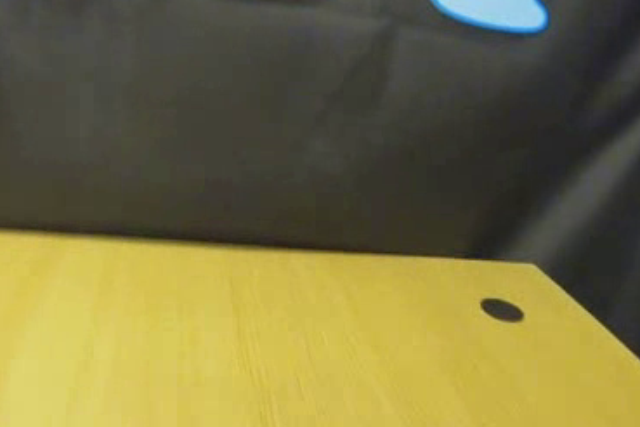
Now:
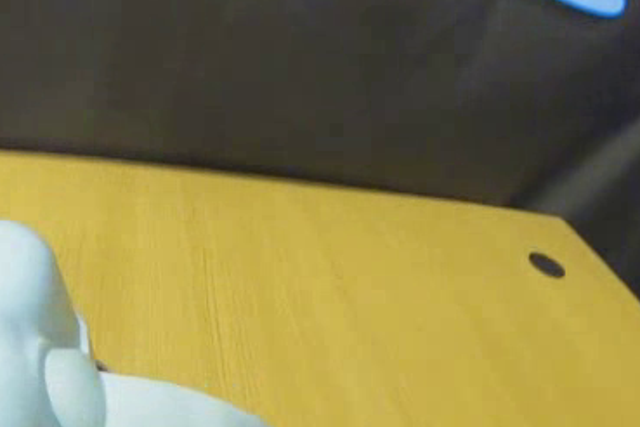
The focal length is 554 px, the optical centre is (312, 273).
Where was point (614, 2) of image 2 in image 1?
[534, 17]
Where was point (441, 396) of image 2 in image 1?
out of view
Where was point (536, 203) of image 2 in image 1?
[505, 252]
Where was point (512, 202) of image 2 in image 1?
[473, 252]
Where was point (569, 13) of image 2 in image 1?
[484, 35]
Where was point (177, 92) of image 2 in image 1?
[94, 162]
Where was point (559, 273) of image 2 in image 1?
[517, 317]
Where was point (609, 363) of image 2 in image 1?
[571, 407]
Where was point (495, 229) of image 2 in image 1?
[444, 279]
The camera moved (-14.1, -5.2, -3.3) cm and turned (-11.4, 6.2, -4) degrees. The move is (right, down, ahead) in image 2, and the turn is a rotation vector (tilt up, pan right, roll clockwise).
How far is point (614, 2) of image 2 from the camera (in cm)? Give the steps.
Same point in image 1: (534, 17)
Lens distortion: too large to triangulate
Depth by eye ≈ 54.7 cm
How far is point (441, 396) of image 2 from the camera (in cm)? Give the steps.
Same point in image 1: out of view, so can't triangulate
Depth by eye ≈ 42.3 cm
